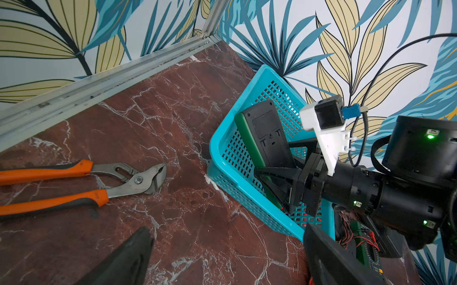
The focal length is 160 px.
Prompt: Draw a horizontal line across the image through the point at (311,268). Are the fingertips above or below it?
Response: above

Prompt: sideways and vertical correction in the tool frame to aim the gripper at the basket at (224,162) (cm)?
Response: left 0.5 centimeters, then down 4.0 centimeters

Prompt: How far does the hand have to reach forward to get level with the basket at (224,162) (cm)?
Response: 12.9 centimeters

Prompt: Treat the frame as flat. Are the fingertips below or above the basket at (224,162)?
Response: below

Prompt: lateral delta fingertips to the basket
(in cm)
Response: left 0.5 centimeters

